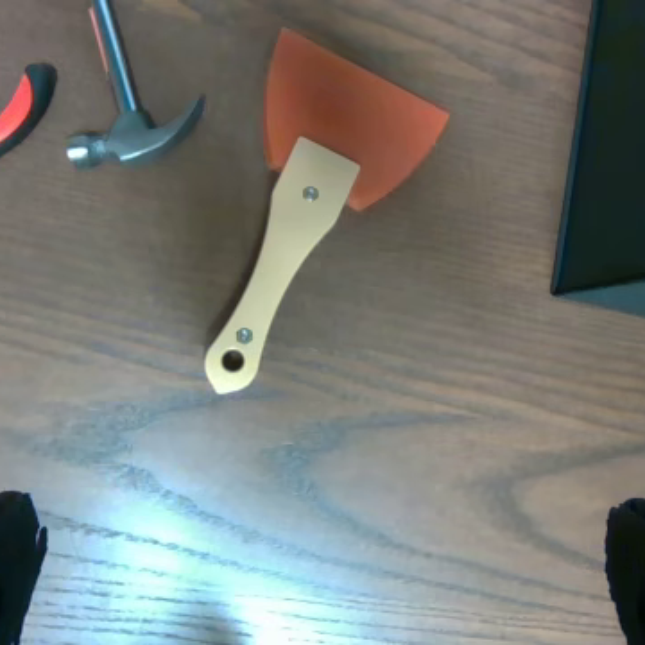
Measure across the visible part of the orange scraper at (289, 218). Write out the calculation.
True span ≈ 17.3 cm
Edge pixels: (208, 375), (366, 72)
Span in pixels = √((366 - 208)² + (375 - 72)²) = 342 px
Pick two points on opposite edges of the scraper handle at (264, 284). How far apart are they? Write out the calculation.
True span ≈ 12.6 cm
Edge pixels: (213, 387), (331, 151)
Span in pixels = √((331 - 213)² + (387 - 151)²) = 264 px
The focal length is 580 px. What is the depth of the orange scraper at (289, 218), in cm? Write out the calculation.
Distance from the camera = focal length × true span / span in pixels = 580 × 17.3 / 342 = 29.3 cm
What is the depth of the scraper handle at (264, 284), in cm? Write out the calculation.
Distance from the camera = focal length × true span / span in pixels = 580 × 12.6 / 264 = 27.7 cm
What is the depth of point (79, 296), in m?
0.277
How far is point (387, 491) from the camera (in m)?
0.293
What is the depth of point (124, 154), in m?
0.272
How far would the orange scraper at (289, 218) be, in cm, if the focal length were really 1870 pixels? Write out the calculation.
Distance from the camera = focal length × true span / span in pixels = 1870 × 17.3 / 342 = 94.6 cm
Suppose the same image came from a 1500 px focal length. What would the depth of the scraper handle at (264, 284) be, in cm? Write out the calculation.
Distance from the camera = focal length × true span / span in pixels = 1500 × 12.6 / 264 = 71.6 cm
